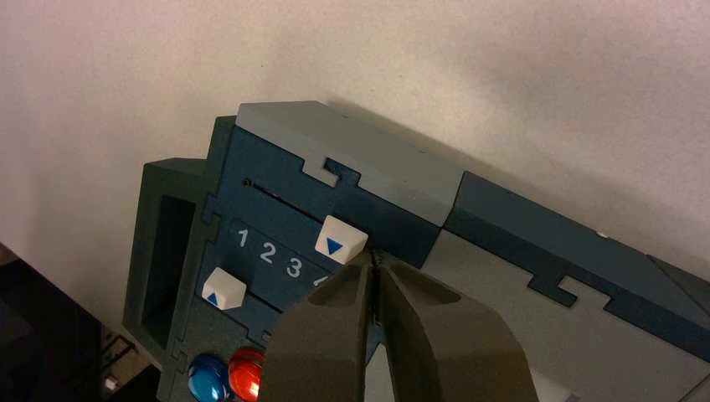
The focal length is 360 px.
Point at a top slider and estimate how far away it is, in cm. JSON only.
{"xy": [341, 239], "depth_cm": 14.2}
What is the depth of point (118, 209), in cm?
33.1
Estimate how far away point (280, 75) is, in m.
0.24
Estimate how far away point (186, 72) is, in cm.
26.4
